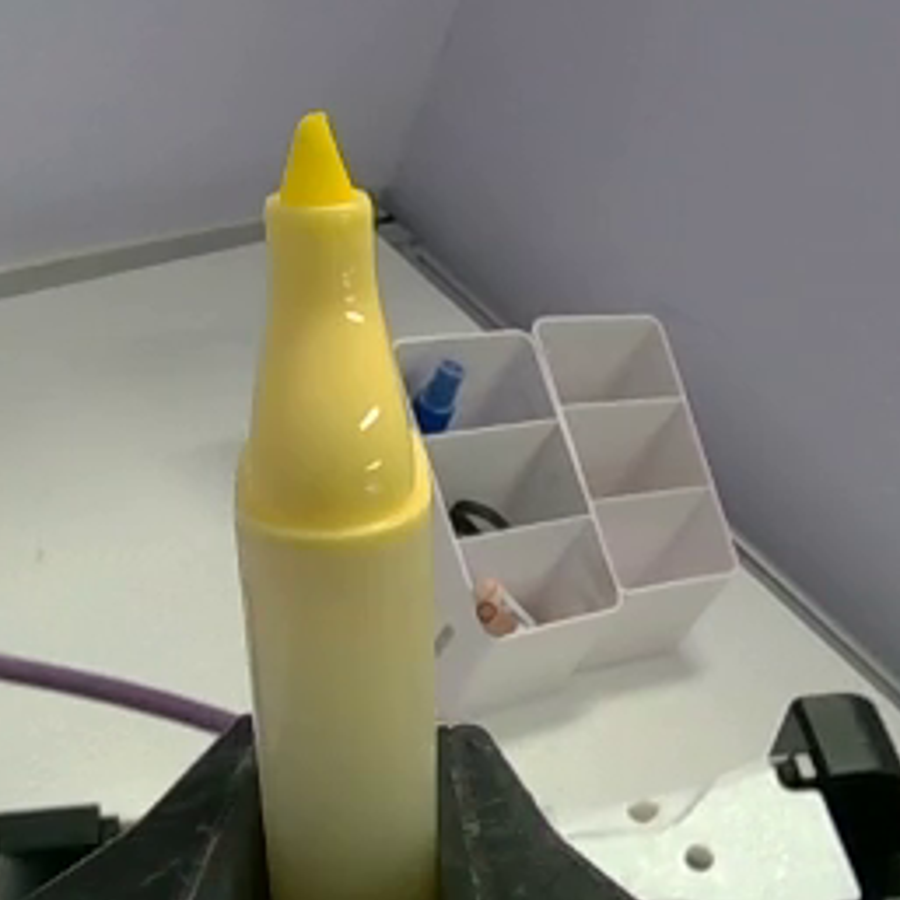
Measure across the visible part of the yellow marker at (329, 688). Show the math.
Real size ≈ 1.4 cm
Opposite edges: (254, 690), (432, 686)
Apparent size = √((432 - 254)² + (690 - 686)²) = 178 px
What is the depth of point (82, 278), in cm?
86.8
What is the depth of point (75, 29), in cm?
75.9
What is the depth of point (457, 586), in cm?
67.3
